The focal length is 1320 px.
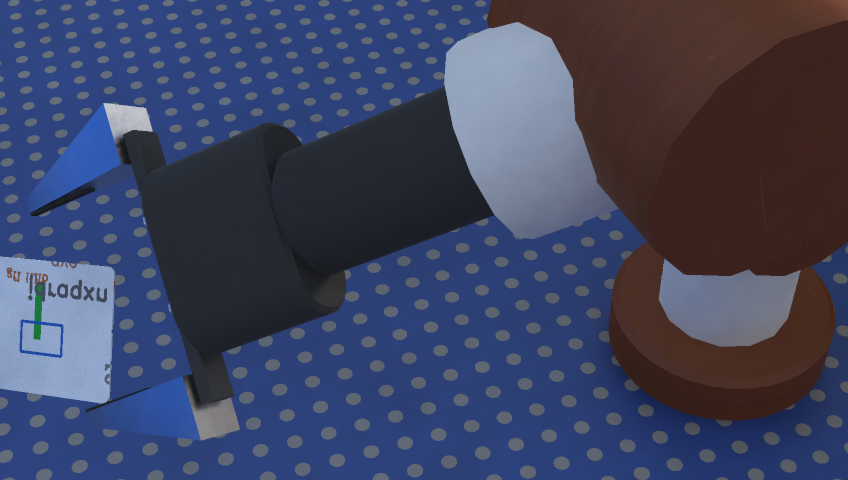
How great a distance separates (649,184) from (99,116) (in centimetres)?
22.9

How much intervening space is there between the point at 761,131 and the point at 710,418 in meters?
0.36

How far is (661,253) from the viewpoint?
0.40m

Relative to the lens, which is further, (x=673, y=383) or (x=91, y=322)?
(x=673, y=383)

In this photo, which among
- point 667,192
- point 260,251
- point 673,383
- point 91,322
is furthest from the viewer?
point 673,383

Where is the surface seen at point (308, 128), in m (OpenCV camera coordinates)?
(-0.079, -0.076, 0.903)

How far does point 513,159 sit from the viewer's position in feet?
1.36

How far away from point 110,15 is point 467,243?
0.36m

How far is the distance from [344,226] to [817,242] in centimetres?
29.1

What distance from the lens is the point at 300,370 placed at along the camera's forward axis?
29.55 inches

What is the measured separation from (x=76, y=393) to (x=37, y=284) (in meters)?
0.05

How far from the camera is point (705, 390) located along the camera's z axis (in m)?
0.70

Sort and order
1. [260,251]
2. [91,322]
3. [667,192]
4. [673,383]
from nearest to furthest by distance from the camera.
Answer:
[667,192]
[260,251]
[91,322]
[673,383]

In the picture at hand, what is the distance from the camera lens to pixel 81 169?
1.680 ft

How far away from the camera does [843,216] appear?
2.100 ft

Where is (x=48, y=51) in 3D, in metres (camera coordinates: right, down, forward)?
(-0.276, -0.138, 0.971)

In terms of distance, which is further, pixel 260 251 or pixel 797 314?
pixel 797 314

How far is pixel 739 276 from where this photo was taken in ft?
2.21

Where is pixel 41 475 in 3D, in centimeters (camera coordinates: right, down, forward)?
(-20.3, 12.5, 70.2)

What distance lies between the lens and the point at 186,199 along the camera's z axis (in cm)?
48.1

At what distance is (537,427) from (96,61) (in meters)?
0.45

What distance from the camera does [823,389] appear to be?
2.409 feet
